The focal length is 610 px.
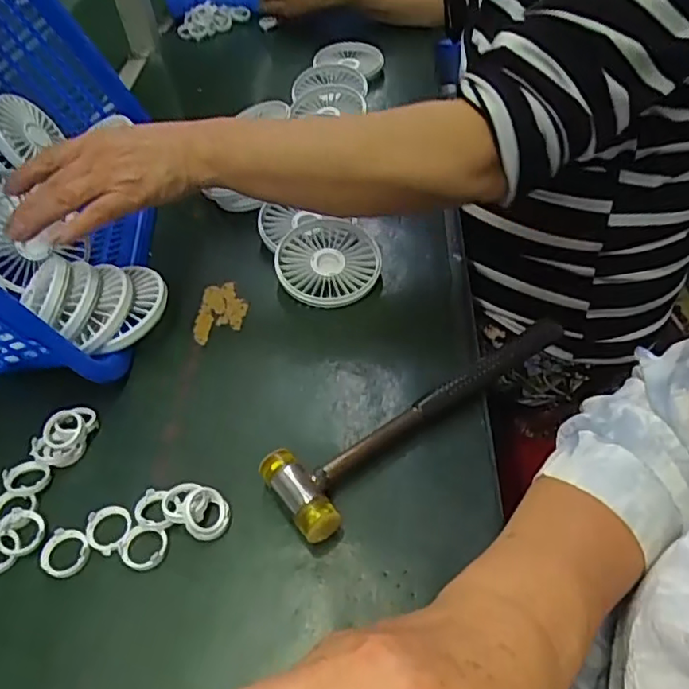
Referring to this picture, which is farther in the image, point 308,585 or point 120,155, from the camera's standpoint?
point 120,155

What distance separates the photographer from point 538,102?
0.39 metres

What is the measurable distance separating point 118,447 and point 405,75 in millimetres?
722

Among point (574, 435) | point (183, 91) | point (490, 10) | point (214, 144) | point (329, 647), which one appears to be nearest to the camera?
point (329, 647)

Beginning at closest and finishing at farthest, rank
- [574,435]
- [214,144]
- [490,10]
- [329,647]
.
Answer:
[329,647], [574,435], [214,144], [490,10]

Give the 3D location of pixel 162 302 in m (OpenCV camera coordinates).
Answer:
(-0.138, -0.032, 0.461)

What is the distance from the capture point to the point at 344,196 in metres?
0.45

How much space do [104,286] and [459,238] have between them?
0.961ft

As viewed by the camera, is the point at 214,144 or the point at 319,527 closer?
the point at 319,527

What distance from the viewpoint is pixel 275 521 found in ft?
1.24

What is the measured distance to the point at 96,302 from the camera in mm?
445

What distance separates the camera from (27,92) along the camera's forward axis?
569mm

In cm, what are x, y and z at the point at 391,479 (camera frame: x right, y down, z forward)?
(3.0, 8.6, 38.5)

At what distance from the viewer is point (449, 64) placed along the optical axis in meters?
0.91

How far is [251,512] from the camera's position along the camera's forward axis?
38.0 cm

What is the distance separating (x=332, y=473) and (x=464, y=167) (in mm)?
227

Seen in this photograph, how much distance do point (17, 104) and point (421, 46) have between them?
1.767 feet

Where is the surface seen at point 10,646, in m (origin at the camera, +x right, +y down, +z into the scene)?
(-0.185, 0.167, 0.335)

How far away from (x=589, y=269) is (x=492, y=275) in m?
0.10

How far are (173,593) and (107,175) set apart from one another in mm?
280

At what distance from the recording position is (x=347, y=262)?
50.6 cm

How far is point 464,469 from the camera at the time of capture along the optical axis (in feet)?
1.31

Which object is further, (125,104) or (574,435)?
(125,104)
